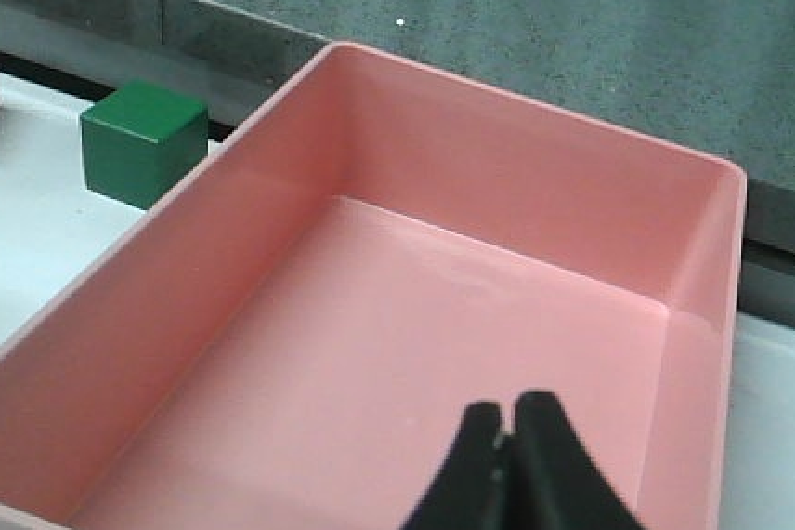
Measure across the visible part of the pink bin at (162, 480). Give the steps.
True size ≈ 25.6 cm
Edge pixels: (6, 345), (724, 401)
Size in the image = √((724 − 6)² + (401 − 345)²) = 720 px
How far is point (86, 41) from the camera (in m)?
0.57
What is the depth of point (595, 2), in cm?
65.8
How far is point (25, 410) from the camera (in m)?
0.31
